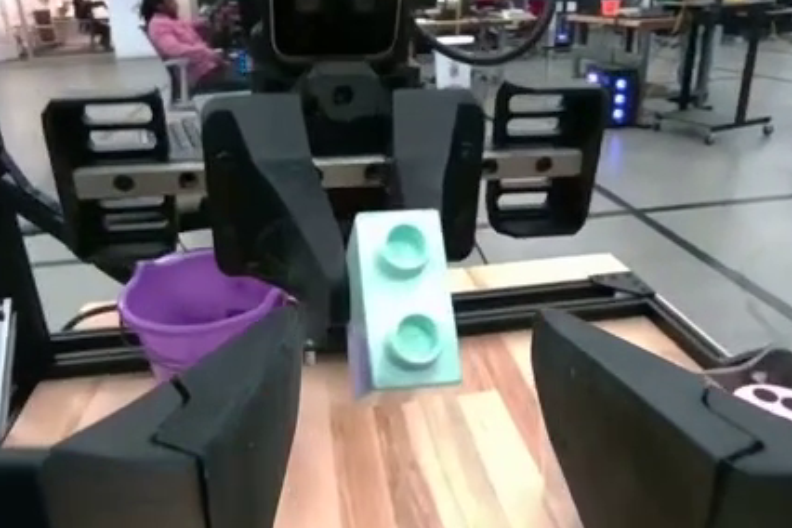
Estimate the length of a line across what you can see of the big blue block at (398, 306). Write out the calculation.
Real size ≈ 3.1 cm
Edges: (387, 212), (408, 387)
Size in the image = √((408 − 387)² + (387 − 212)²) = 176 px
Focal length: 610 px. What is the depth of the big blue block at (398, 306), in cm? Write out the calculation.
Distance from the camera = focal length × real size / size in the image = 610 × 3.1 / 176 = 10.7 cm
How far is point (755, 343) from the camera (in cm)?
214.5
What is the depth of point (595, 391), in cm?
8.3
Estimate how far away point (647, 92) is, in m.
5.090
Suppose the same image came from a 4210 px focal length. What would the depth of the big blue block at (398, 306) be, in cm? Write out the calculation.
Distance from the camera = focal length × real size / size in the image = 4210 × 3.1 / 176 = 74.2 cm
